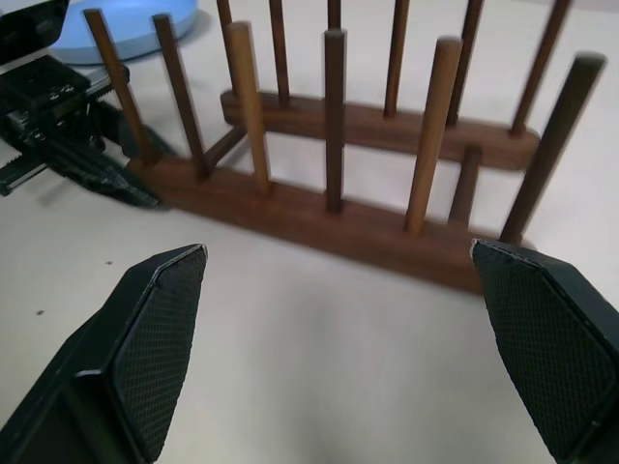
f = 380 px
Q1. Estimate, in the real 3D scene, the distance from the spot at (x=156, y=391) to the spot at (x=65, y=169). Round it. Reply in plain English.
A1. Measured point to point, the spot at (x=156, y=391) and the spot at (x=65, y=169) are 8 inches apart.

Q2. Please determine how far apart the spot at (x=385, y=290) and the spot at (x=128, y=195) are. Round it. Reply in plain English.
A2. A straight line from the spot at (x=385, y=290) to the spot at (x=128, y=195) would be 6 inches long.

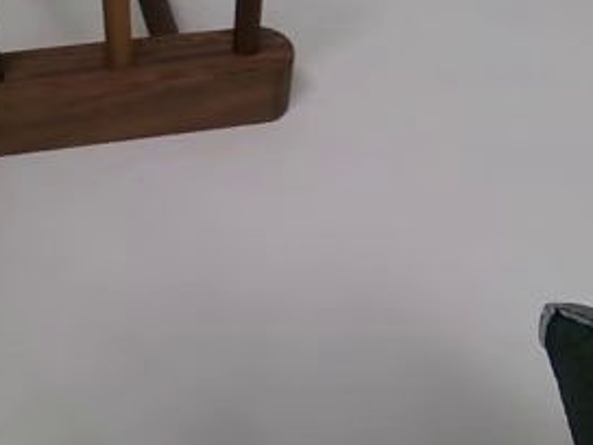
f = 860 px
Q3. Estimate, in the real 3D scene, the distance from the spot at (x=190, y=140) to the spot at (x=62, y=55). Round it. Reply in plain English.
A3. Measured point to point, the spot at (x=190, y=140) and the spot at (x=62, y=55) are 2 inches apart.

Q4. Please determine how far apart the spot at (x=31, y=40) and the spot at (x=325, y=419) are. Round it. Reply in plain English.
A4. A straight line from the spot at (x=31, y=40) to the spot at (x=325, y=419) would be 7 inches long.

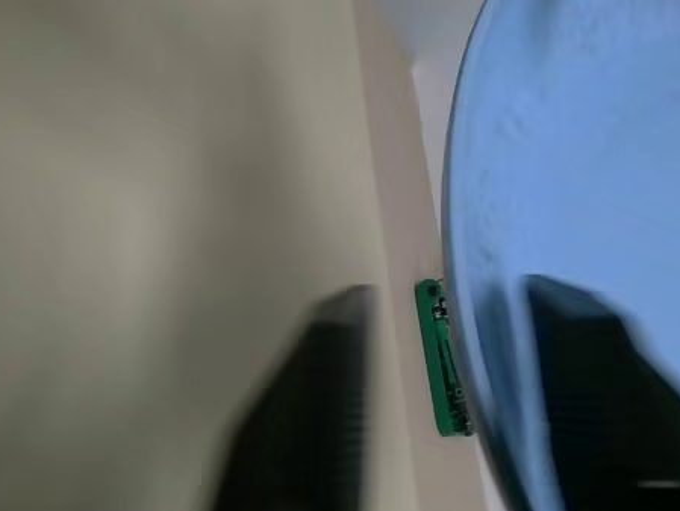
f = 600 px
Q5. Estimate, in the real 3D scene, the distance from the spot at (x=21, y=388) to the spot at (x=150, y=373). Round it. Reply in plain English.
A5. Measured point to point, the spot at (x=21, y=388) and the spot at (x=150, y=373) are 2 inches apart.

Q6. Please determine how far apart the spot at (x=491, y=302) and the spot at (x=676, y=90) are. Round it. Reply in plain English.
A6. A straight line from the spot at (x=491, y=302) to the spot at (x=676, y=90) would be 3 inches long.

